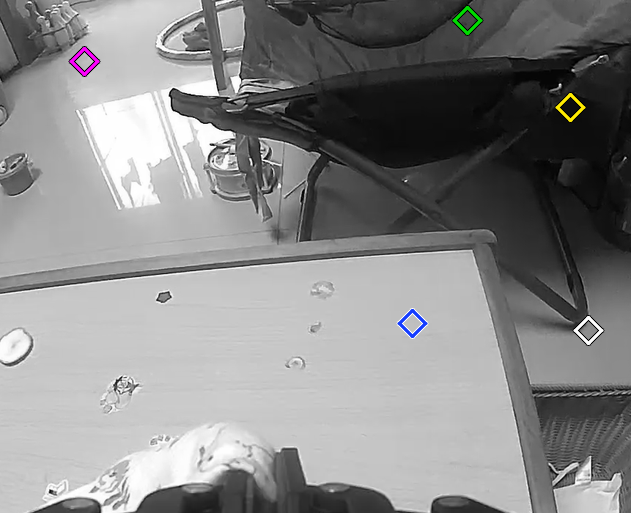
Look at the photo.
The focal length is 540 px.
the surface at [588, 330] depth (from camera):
917 millimeters.
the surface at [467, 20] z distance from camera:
989 millimeters.
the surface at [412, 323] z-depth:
397 millimeters.
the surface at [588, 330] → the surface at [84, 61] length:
2454 millimeters.
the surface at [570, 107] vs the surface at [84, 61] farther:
The surface at [84, 61].
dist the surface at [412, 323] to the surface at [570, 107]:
1004 millimeters.
